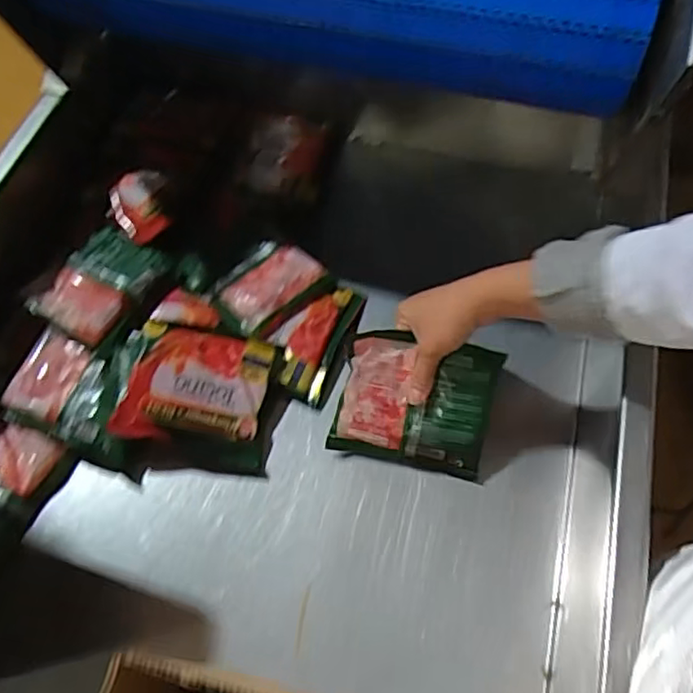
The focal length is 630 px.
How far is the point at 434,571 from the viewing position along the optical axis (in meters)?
0.609

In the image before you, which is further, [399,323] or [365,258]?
[365,258]

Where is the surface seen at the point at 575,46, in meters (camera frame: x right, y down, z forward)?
(0.173, -0.227, 0.476)

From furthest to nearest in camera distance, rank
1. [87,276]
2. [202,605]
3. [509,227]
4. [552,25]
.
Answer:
[509,227] → [87,276] → [202,605] → [552,25]

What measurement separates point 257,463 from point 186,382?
107 mm

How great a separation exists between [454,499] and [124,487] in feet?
1.069

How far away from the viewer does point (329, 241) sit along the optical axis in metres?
0.814

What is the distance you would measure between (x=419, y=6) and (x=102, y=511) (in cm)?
53.6

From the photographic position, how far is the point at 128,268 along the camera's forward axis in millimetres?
693

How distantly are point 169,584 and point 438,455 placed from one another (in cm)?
28.2

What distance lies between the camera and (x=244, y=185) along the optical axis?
0.755 m

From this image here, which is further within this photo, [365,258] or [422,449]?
[365,258]

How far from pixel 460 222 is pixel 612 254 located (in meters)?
0.353

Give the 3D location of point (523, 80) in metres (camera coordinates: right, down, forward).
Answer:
(0.142, -0.214, 0.507)

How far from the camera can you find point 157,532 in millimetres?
618

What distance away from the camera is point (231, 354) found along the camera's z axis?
649 millimetres

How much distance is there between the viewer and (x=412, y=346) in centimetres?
59.1

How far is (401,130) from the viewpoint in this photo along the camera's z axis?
2.667 ft

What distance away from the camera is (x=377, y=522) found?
62.5 centimetres

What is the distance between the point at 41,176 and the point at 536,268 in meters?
0.538

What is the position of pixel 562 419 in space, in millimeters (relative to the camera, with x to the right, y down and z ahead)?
(218, 74, 652)

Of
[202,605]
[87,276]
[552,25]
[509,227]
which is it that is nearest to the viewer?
[552,25]

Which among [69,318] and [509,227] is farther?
[509,227]
